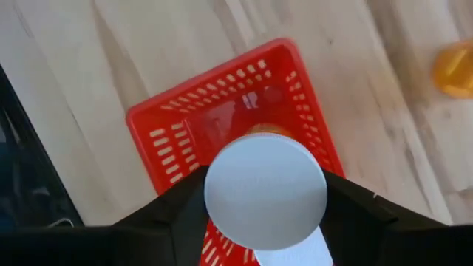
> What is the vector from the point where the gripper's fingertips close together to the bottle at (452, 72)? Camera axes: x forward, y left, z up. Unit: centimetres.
(4.8, -12.9, 5.9)
